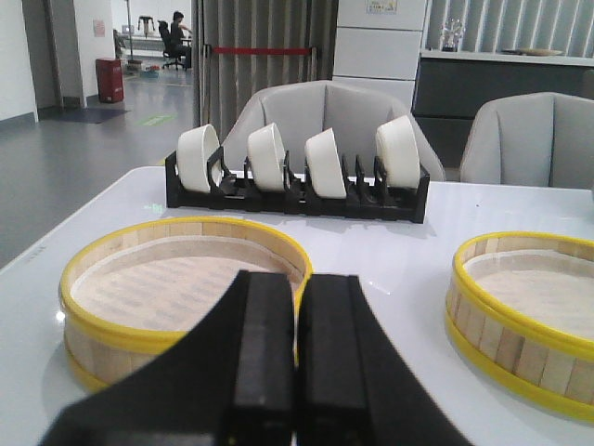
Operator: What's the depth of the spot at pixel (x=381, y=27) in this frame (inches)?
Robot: 127.5 in
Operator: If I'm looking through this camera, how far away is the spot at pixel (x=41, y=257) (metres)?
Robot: 0.549 m
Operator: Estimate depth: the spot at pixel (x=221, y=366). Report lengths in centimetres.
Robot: 7.6 cm
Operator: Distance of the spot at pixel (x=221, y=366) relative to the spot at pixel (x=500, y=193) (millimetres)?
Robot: 884 mm
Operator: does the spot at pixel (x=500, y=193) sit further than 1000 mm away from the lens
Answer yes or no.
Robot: no
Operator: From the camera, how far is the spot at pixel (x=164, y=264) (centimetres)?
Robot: 49.5 cm
